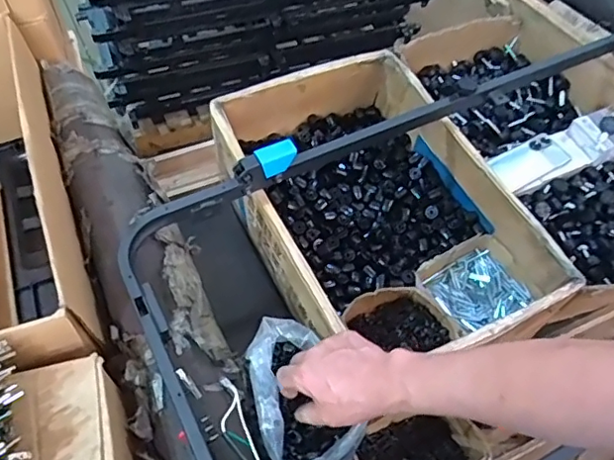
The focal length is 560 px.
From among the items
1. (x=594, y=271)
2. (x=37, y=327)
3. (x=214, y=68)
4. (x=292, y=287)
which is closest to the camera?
(x=37, y=327)

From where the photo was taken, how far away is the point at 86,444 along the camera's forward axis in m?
0.547

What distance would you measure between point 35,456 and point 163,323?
18.4 cm

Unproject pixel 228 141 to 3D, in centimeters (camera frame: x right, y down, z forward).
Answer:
(-12.0, -13.3, 85.4)

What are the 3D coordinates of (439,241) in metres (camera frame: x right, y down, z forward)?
(0.210, 0.019, 0.900)

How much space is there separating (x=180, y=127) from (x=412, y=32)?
87.2 cm

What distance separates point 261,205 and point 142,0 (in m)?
1.007

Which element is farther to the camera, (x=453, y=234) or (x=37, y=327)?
(x=453, y=234)

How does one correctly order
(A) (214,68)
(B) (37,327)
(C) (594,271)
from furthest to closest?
(A) (214,68) → (C) (594,271) → (B) (37,327)

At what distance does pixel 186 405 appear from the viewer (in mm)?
589

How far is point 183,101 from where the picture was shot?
189.2 cm

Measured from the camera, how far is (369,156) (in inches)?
39.72

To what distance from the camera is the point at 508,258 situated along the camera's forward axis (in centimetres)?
87.1

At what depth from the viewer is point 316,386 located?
0.583 metres

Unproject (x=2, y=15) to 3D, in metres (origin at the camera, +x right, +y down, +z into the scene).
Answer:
(-0.460, -0.324, 0.850)

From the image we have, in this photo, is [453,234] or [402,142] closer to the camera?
[453,234]

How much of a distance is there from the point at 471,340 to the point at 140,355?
0.400 m

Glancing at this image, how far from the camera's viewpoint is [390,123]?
0.983m

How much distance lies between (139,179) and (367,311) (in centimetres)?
38.5

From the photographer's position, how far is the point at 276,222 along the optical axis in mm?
773

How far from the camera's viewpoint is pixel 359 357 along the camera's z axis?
0.589m

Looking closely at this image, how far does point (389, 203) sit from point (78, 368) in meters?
0.572

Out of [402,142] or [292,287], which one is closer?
[292,287]
